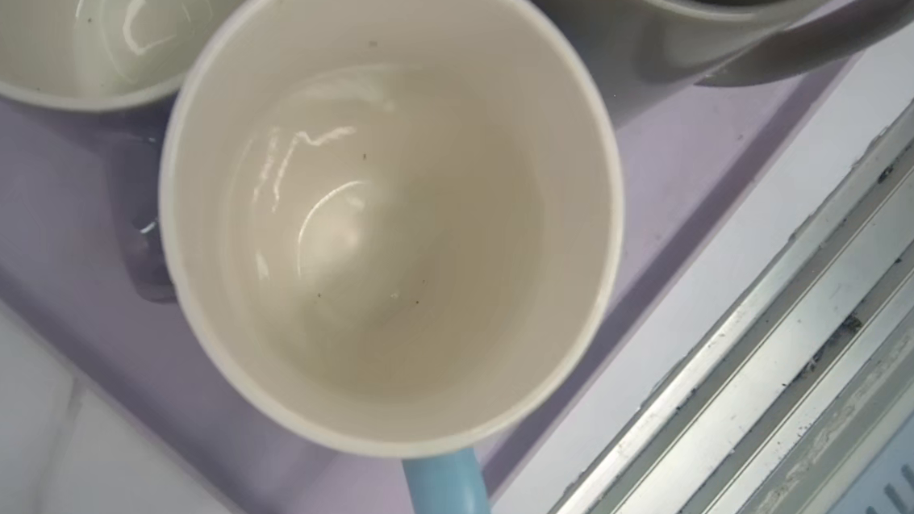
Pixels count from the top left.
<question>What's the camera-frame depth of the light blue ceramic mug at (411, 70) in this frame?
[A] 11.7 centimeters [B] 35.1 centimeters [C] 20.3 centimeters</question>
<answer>A</answer>
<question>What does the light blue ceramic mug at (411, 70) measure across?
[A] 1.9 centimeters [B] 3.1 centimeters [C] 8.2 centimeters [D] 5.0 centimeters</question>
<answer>C</answer>
